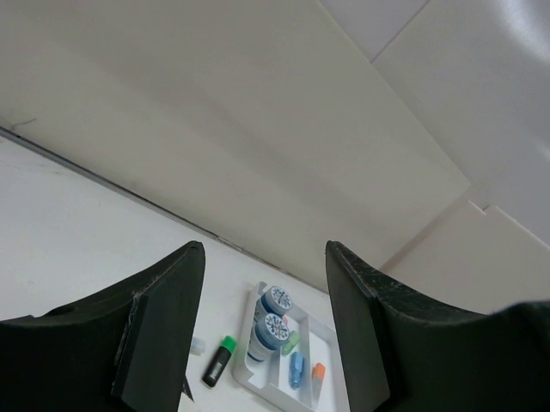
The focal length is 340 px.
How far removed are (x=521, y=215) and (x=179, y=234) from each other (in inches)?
42.05

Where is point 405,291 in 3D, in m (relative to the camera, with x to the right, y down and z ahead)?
(0.034, 0.021, 0.088)

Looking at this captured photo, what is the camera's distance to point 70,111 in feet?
2.122

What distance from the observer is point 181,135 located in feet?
2.374

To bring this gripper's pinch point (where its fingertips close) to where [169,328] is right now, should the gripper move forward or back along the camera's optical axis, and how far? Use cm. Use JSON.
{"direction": "back", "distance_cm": 5.0}

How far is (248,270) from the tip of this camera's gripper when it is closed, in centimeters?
73.9

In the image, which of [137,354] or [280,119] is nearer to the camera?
[137,354]

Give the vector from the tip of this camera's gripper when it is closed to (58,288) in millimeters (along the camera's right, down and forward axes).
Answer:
(-308, 96, 329)

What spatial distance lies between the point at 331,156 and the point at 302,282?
16.26 inches

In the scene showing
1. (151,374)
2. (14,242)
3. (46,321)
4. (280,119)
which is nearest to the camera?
(46,321)

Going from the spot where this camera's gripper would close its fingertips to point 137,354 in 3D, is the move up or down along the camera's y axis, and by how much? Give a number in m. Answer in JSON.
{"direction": "down", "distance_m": 0.017}

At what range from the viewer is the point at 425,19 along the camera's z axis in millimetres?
712

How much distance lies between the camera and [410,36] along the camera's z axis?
72.4 cm

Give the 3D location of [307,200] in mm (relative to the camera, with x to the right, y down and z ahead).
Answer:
(79, -28, 897)

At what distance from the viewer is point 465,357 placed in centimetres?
4.5

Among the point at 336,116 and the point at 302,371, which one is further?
the point at 336,116

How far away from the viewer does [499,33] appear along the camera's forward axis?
756mm

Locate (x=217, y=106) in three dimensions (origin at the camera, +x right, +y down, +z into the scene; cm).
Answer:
(-12.5, -21.9, 70.5)

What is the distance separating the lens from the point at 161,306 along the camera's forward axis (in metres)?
0.093

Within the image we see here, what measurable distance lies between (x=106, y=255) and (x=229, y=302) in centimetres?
26.5

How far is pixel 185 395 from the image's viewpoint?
490 mm

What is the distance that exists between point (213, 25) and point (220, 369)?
2.010 feet

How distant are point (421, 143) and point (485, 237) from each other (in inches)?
12.62

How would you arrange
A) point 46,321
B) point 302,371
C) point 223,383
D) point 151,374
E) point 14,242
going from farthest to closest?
point 302,371
point 223,383
point 14,242
point 151,374
point 46,321

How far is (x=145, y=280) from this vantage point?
96 mm

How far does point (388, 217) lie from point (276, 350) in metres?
0.548

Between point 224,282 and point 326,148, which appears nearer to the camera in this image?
point 224,282
